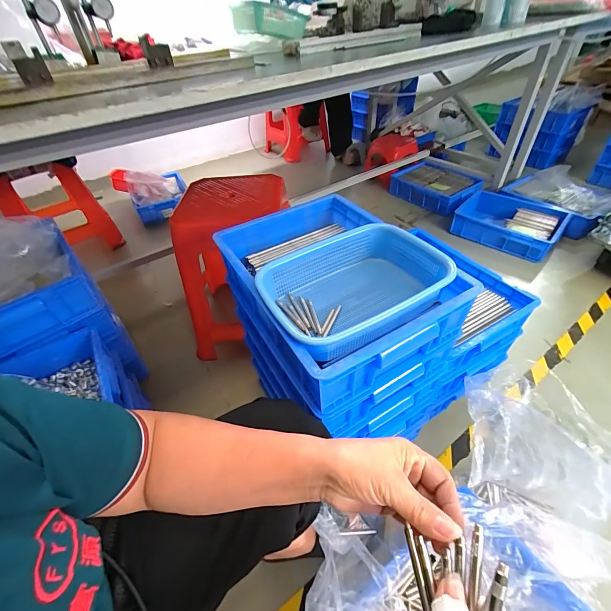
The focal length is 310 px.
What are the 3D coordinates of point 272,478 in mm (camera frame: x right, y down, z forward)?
(-30, 158, 285)

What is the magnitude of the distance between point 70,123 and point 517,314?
88.8 centimetres

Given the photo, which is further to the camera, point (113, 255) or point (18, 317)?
point (113, 255)

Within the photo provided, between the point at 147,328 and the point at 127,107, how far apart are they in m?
0.88

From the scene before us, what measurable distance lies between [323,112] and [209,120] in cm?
185.0

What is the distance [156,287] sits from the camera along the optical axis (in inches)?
51.44

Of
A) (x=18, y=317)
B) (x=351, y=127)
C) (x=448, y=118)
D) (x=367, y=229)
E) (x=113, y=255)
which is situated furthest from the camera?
(x=351, y=127)

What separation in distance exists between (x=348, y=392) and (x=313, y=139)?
2.13 m

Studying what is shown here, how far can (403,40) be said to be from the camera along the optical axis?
103.5 cm

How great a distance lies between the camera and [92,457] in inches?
10.09

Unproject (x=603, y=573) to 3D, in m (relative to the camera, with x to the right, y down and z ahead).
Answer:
(0.375, 0.337, 0.392)

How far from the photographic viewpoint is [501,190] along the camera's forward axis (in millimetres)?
1613

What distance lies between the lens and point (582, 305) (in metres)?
1.10

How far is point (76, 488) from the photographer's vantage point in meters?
0.24

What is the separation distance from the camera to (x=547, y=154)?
1.93 metres

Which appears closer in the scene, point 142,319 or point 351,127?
point 142,319

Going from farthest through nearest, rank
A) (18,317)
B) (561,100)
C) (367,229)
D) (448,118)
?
(448,118), (561,100), (18,317), (367,229)

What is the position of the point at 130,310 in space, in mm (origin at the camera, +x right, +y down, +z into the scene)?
(-731, 20, 1300)

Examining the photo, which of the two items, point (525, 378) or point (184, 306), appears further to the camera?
point (184, 306)

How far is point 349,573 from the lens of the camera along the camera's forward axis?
559mm

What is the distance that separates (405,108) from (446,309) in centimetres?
226.8

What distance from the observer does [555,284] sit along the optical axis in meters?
1.21

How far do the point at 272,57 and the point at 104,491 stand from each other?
1121 millimetres
